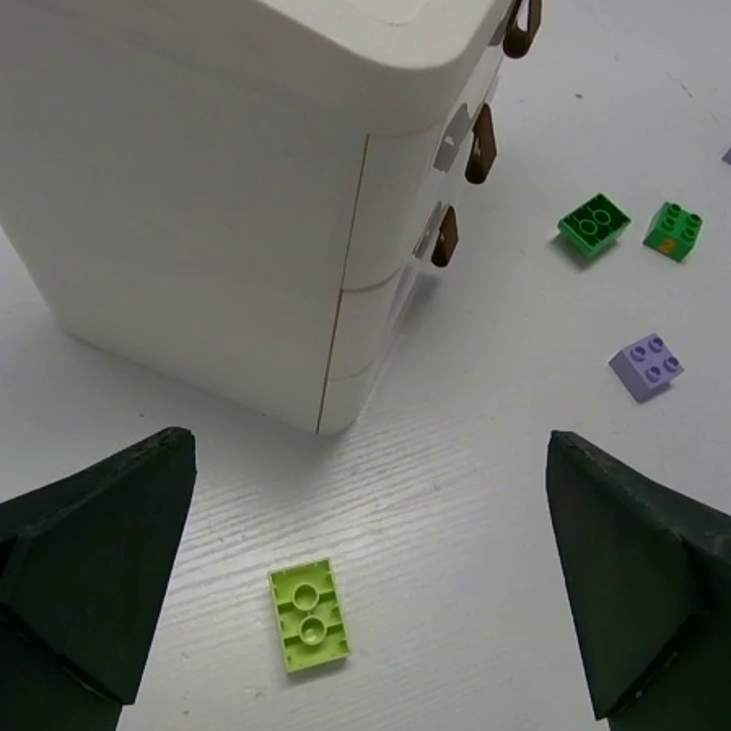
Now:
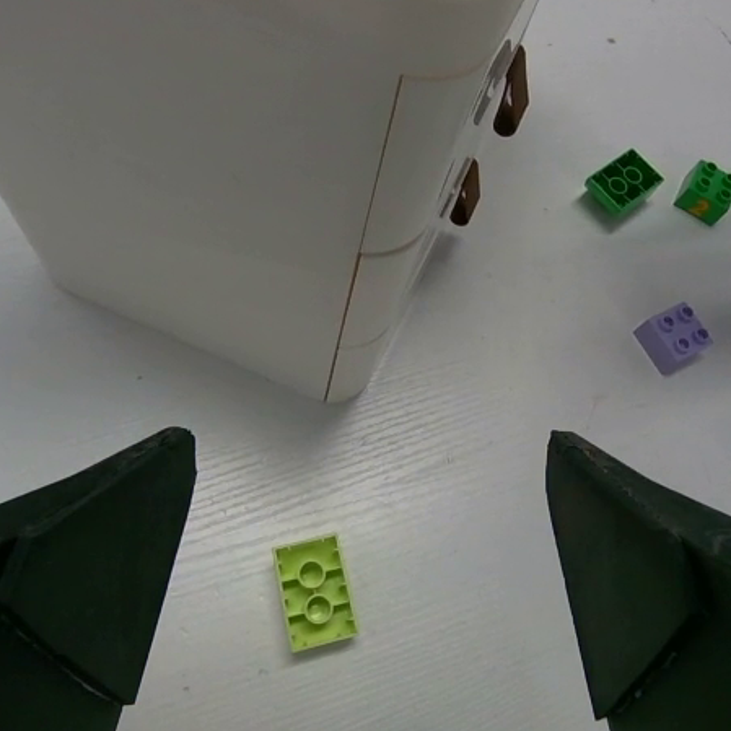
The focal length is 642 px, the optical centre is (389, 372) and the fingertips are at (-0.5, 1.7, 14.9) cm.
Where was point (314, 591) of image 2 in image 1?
[308, 613]
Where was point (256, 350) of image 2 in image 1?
[250, 386]
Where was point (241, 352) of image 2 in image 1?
[236, 388]
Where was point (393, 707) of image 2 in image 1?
[386, 727]
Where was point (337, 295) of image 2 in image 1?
[323, 328]
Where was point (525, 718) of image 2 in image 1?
out of view
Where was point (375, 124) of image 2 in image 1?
[347, 176]
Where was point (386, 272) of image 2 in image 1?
[367, 307]
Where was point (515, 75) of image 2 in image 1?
[482, 130]
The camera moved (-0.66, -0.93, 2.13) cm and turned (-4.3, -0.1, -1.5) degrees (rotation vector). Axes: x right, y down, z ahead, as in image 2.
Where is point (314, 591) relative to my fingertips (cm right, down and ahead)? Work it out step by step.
In image 1: (308, 613)
Lens distortion: small
Without the rotation = (308, 613) rotated by (4.3, 0.1, 1.5) degrees = (306, 557)
Parallax in y = 557 - 591 = -34 px
Pixels from centre = 557 - 372 = 185 px
Depth = (focal length × move down - pixels from centre × move ahead) / parallax = (642 × (-0.93) - 185 × 2.13) / (-34) = (-597.06 - 394.05) / (-34) = -991.11 / (-34) = 29.2 cm
Right of the camera = (x - centre x) × depth / focal length = (314 - 389) × 29.2 / 642 = -3.4 cm
Down from the camera = (y - centre y) × depth / focal length = (591 - 372) × 29.2 / 642 = 10.0 cm
Offset = (right, down, depth) - fingertips = (-3.4, 10.0, 29.2) - (-0.5, 1.7, 14.9) = (-2.9, 8.3, 14.3) cm
If I closed now, would that point be between the fingertips? no
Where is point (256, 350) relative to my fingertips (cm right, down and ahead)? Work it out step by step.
In image 1: (250, 386)
Lens distortion: small
Without the rotation = (250, 386) rotated by (4.3, 0.1, 1.5) degrees = (251, 334)
Parallax in y = 334 - 350 = -16 px
Pixels from centre = 334 - 372 = -38 px
Depth = (focal length × move down - pixels from centre × move ahead) / parallax = (642 × (-0.93) - (-38) × 2.13) / (-16) = (-597.06 - (-80.94)) / (-16) = -516.12 / (-16) = 32.3 cm
Right of the camera = (x - centre x) × depth / focal length = (256 - 389) × 32.3 / 642 = -6.7 cm
Down from the camera = (y - centre y) × depth / focal length = (350 - 372) × 32.3 / 642 = -1.1 cm
Offset = (right, down, depth) - fingertips = (-6.7, -1.1, 32.3) - (-0.5, 1.7, 14.9) = (-6.2, -2.8, 17.4) cm
If I closed now, would that point be between the fingertips? no
